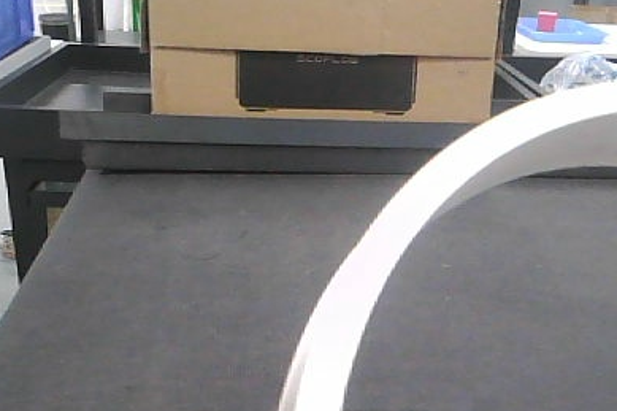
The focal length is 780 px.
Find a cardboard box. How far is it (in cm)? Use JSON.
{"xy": [340, 34], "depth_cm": 101.8}
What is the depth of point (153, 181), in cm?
103.2
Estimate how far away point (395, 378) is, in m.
0.632
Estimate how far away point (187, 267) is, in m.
0.808
